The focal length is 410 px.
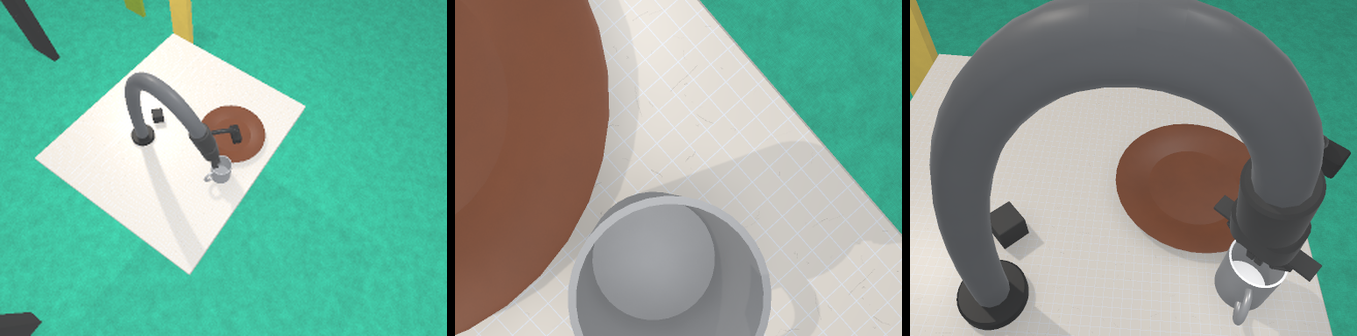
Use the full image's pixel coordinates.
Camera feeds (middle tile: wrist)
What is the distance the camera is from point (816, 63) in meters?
1.151

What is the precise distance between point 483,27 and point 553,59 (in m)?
0.045

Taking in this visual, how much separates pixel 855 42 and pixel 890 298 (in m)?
1.068

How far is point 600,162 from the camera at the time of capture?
0.690ft

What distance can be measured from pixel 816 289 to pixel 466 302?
19.6 centimetres

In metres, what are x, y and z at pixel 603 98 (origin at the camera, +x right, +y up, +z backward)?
(-0.039, 0.036, -0.212)

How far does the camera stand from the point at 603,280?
8.72 inches

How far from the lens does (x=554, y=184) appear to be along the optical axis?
211mm

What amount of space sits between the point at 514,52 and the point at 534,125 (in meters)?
0.042

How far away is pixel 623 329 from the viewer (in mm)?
196

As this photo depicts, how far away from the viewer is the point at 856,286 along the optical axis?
24.6 centimetres

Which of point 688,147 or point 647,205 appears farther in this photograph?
point 688,147

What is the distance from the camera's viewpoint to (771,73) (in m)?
1.133

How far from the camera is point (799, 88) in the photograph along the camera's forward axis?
3.747 feet

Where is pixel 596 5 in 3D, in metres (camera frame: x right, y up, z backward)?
(-0.047, 0.092, -0.231)
